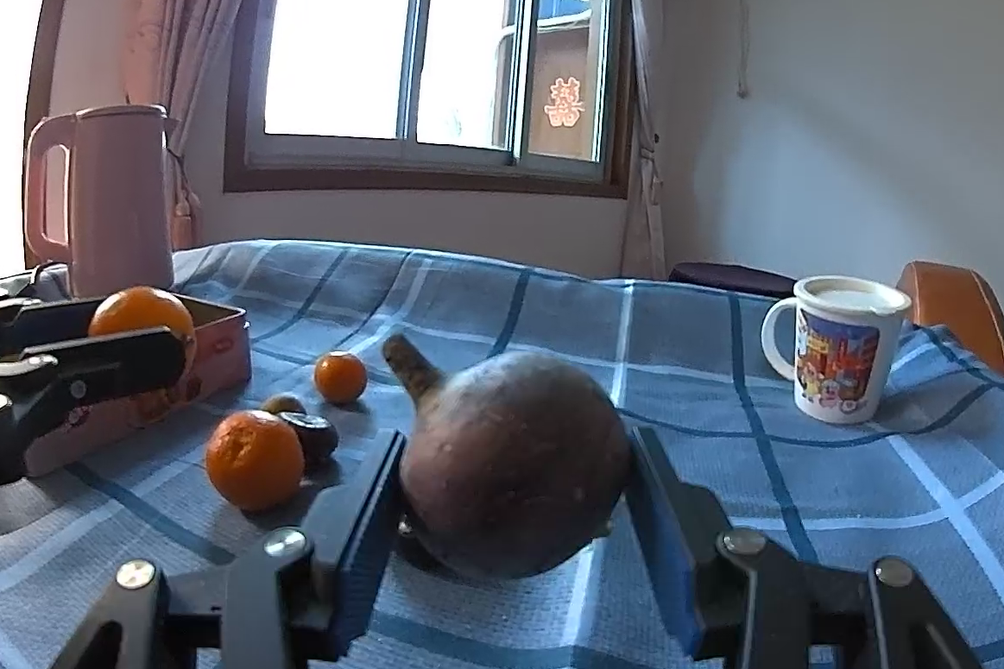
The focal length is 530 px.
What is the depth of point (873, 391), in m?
0.33
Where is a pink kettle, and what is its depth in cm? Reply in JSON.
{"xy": [118, 242], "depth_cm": 45.7}
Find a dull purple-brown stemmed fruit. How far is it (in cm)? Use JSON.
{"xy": [516, 461], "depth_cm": 8.9}
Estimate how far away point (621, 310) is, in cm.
48.1
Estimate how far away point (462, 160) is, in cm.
185.2
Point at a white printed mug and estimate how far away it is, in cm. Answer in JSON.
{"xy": [847, 317], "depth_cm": 31.4}
